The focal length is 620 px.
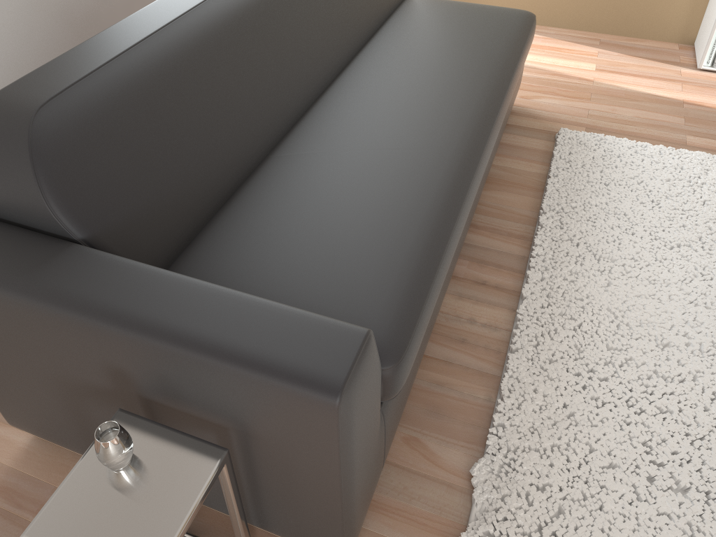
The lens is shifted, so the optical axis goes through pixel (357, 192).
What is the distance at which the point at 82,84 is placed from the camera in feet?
4.37

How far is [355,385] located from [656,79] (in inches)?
109

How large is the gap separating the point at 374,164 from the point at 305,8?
0.65m

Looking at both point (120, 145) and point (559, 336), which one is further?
point (559, 336)

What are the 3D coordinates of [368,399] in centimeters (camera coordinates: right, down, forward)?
(2, 36, 107)

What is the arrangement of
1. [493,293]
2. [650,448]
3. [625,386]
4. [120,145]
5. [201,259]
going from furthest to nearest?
[493,293]
[625,386]
[650,448]
[201,259]
[120,145]

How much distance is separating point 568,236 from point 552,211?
13 cm

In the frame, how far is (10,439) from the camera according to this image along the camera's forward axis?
5.17 feet

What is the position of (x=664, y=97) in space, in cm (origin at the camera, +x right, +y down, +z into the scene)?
(148, -46, 297)

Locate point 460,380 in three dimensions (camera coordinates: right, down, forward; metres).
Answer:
(0.28, 0.52, 1.71)

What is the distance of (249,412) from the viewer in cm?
103

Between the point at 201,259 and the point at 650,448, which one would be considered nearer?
the point at 201,259

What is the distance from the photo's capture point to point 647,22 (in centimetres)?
346

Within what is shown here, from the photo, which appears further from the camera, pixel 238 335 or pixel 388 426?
pixel 388 426

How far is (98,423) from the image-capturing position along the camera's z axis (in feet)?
4.26

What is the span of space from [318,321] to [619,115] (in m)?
2.28

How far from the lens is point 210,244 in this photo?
1.45 m

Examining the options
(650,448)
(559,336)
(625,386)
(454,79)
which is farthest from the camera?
(454,79)

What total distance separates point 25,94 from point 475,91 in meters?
1.33

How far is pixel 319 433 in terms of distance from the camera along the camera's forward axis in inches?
39.0

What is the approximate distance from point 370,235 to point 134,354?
0.61 meters

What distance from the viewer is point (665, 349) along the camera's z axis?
1751 mm

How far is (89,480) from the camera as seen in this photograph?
101 centimetres
